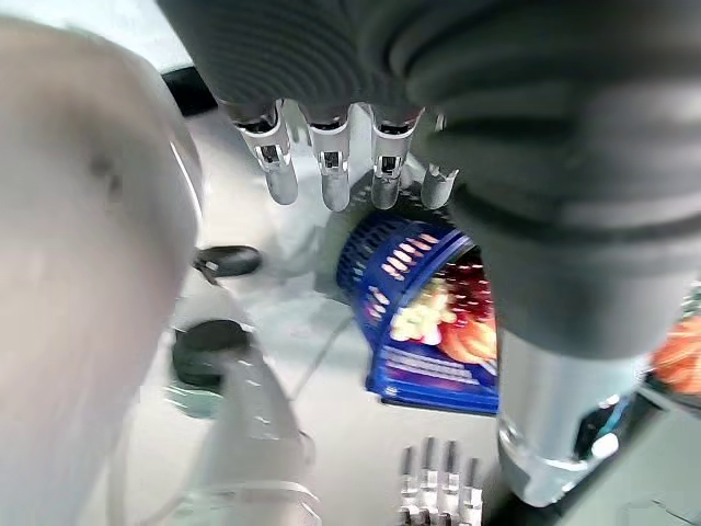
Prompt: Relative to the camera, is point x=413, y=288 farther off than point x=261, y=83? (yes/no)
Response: Yes.

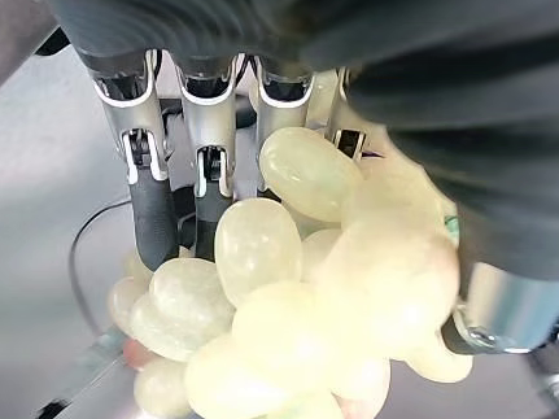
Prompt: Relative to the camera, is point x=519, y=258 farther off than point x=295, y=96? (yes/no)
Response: No.

